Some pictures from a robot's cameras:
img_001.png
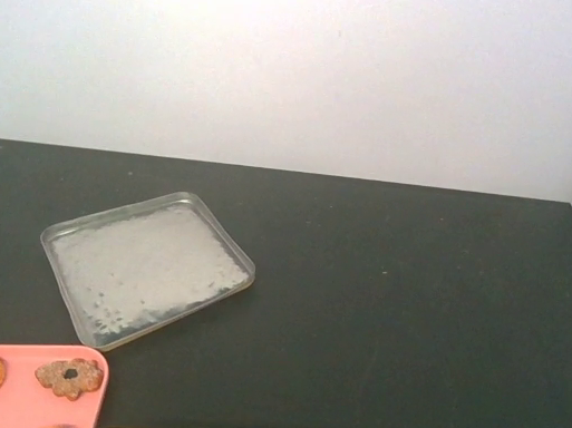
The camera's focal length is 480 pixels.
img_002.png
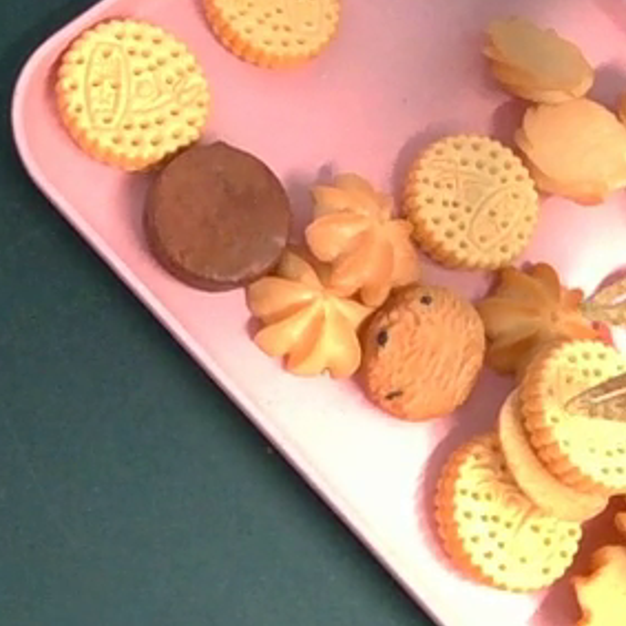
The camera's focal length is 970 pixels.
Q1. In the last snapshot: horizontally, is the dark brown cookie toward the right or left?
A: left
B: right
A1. A

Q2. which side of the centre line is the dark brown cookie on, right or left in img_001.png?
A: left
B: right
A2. A

